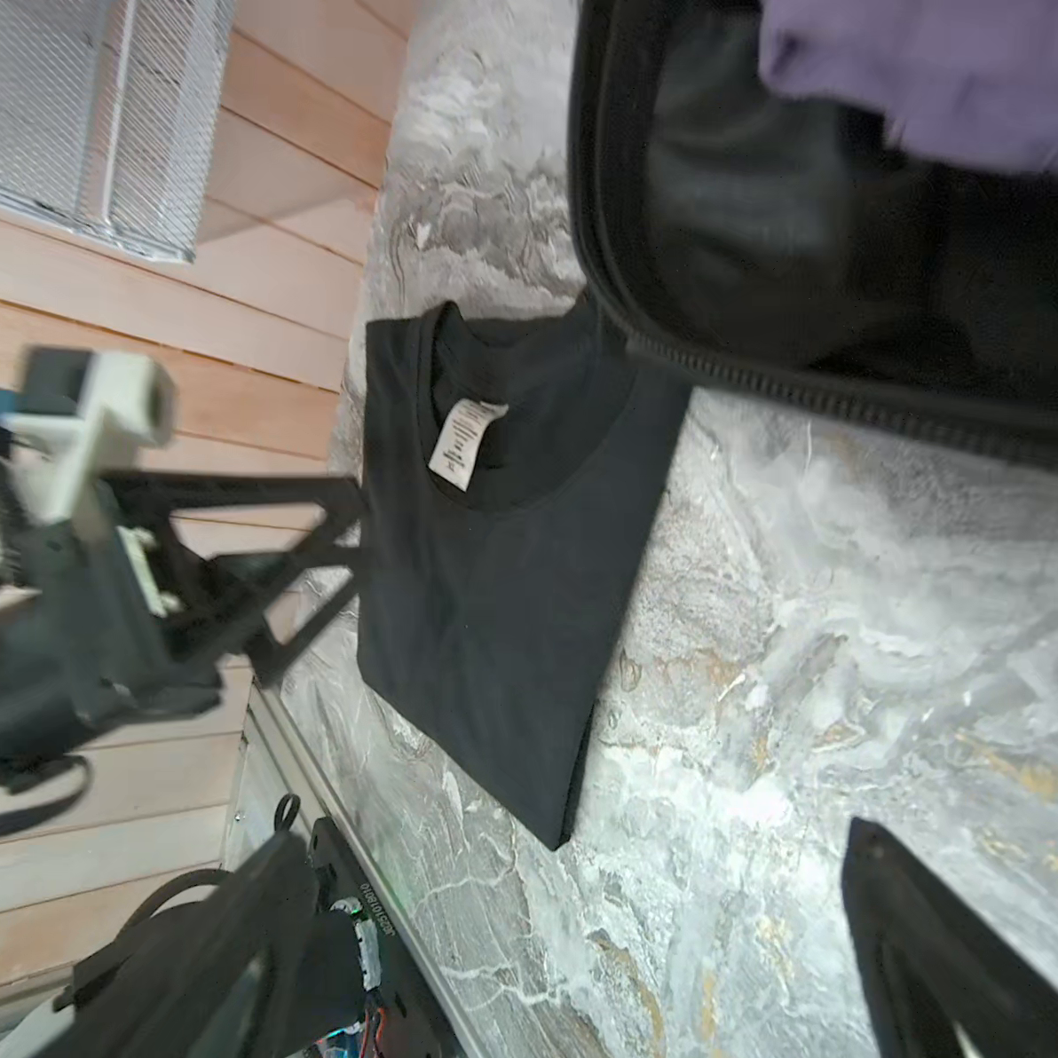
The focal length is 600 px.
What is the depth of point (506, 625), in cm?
29.7
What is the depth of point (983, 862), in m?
0.163
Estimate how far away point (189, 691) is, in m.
0.194
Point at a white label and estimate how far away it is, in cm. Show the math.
Location: (470, 415)
Edge pixels: (444, 477), (483, 402)
Size in the image = √((483 − 444)² + (477 − 402)²) = 85 px
True size ≈ 4.2 cm
Depth = focal length × true size ÷ size in the image = 600 × 4.2 ÷ 85 = 29.6 cm
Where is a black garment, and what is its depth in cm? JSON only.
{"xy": [506, 564], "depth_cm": 30.2}
